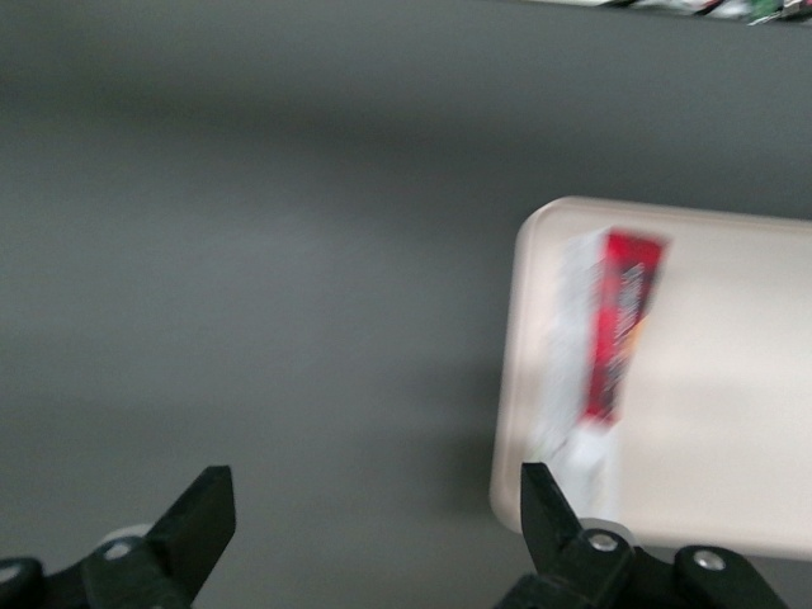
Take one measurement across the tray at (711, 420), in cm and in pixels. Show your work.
Actual size ≈ 27.3 cm
Edge pixels: (649, 543), (684, 211)
Apparent size = √((684 − 649)² + (543 − 211)²) = 334 px
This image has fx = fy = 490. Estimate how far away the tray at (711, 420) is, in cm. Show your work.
Depth = focal length × actual size ÷ apparent size = 490 × 27.3 ÷ 334 = 40.1 cm
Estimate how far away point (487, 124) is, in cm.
39.5
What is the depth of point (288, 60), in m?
0.393
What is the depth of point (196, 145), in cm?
39.6
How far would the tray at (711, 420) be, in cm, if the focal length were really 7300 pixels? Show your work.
Depth = focal length × actual size ÷ apparent size = 7300 × 27.3 ÷ 334 = 596.7 cm
